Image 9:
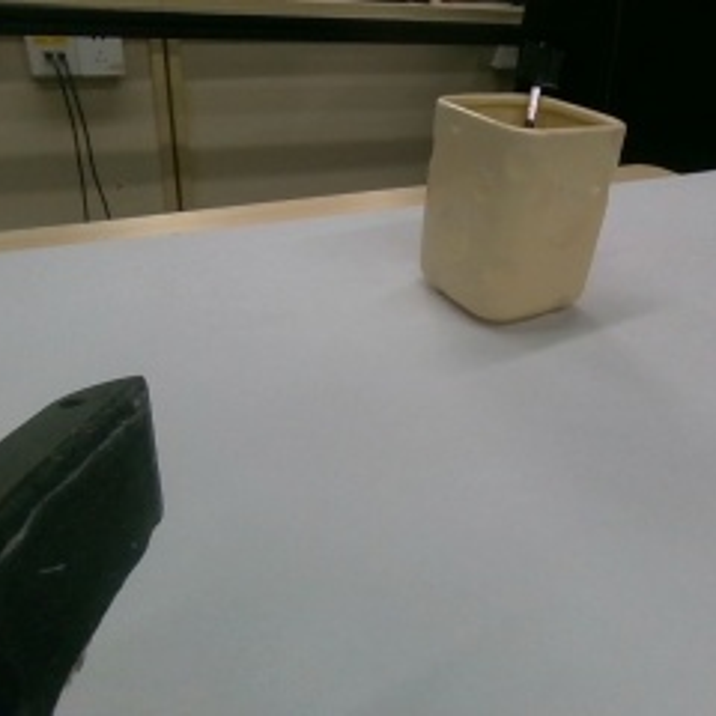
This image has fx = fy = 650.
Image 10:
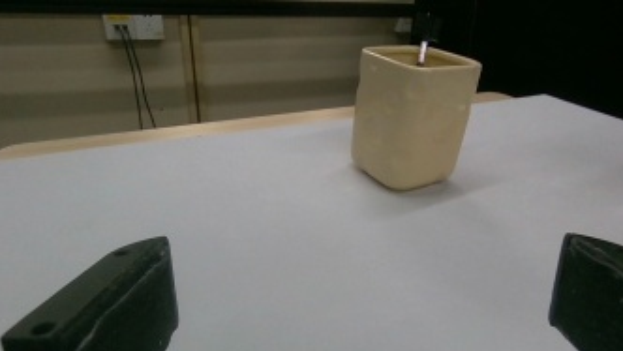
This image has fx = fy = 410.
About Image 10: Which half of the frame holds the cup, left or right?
right
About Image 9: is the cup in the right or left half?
right
